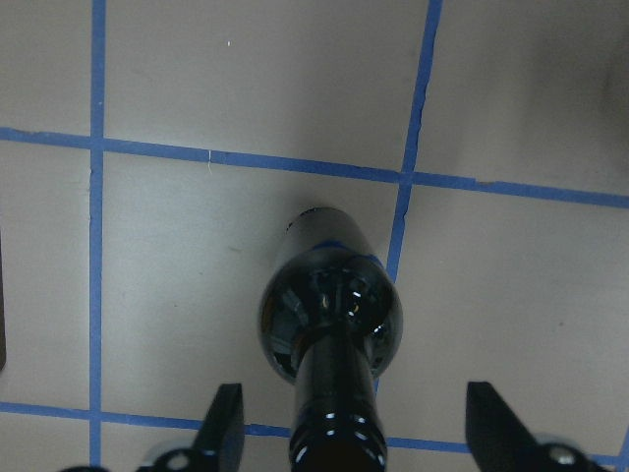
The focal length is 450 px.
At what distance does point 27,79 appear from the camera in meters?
0.339

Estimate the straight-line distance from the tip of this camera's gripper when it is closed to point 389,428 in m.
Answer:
0.280

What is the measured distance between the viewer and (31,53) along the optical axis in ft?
1.099

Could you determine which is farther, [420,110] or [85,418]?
[85,418]

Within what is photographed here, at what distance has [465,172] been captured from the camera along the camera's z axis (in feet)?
1.174

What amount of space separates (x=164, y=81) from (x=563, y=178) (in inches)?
12.52

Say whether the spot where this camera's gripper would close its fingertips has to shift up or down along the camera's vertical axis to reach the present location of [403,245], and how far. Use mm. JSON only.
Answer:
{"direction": "up", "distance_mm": 50}

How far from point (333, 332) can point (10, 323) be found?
1.099ft

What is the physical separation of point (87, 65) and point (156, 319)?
0.206 metres

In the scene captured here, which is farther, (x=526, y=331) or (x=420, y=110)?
(x=526, y=331)

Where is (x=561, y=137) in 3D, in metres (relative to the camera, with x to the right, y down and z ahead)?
(0.188, -0.076, 0.352)

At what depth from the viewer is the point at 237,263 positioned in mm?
374

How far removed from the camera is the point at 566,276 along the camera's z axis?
37.9 cm

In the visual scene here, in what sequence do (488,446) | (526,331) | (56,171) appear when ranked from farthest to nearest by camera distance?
1. (526,331)
2. (56,171)
3. (488,446)

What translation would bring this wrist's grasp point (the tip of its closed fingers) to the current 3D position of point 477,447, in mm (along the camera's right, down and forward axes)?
(37, 8, -19)

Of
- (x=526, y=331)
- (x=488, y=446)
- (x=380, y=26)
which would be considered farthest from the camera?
(x=526, y=331)

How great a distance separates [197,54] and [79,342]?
0.849 ft

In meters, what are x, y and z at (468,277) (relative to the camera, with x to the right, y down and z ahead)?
(0.124, 0.035, 0.378)

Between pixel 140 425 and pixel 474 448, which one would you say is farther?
pixel 140 425

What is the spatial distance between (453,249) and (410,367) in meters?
0.111

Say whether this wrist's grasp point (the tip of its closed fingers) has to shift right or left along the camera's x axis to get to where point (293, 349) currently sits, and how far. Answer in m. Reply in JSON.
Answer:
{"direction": "left", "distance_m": 0.023}

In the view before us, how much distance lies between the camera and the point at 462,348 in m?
0.393

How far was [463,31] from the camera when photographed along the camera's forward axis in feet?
1.096

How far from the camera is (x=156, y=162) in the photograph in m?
0.354

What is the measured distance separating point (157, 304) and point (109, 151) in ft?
0.423

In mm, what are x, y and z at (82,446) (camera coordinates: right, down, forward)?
(-216, 193, 413)

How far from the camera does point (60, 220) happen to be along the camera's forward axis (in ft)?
1.195
